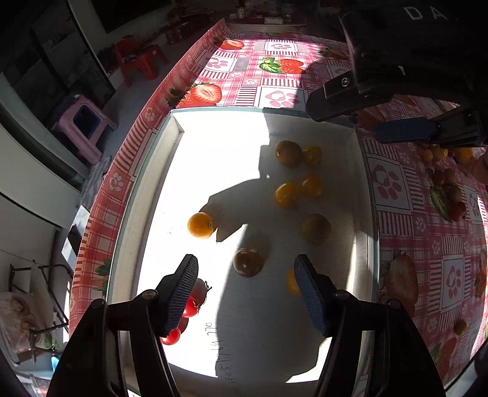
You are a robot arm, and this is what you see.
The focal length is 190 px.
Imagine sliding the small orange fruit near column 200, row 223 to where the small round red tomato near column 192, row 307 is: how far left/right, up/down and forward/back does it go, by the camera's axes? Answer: Left 0.2 inches, then down 2.5 inches, then back 0.9 inches
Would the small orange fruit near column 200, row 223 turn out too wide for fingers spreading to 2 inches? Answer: No
